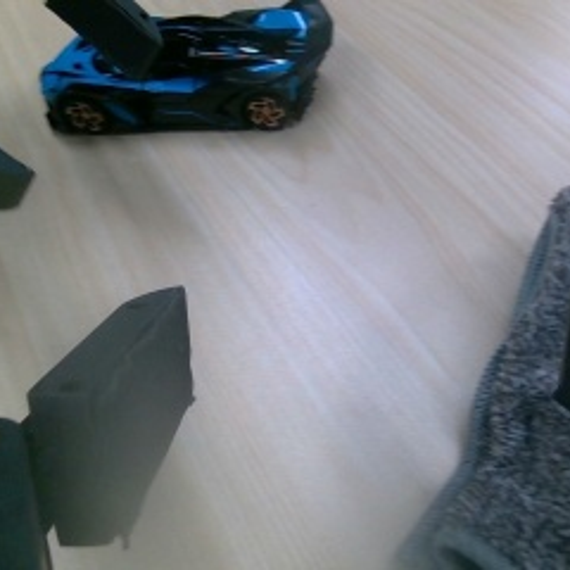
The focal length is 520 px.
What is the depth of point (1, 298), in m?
0.208
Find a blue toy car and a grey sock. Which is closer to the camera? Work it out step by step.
Blue toy car: at (186, 65), depth ≈ 24.3 cm
Grey sock: at (530, 426), depth ≈ 14.4 cm
Compare the depths: 14.4 < 24.3
Closer to the camera: grey sock
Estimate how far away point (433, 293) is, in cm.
20.1
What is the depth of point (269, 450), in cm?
17.2
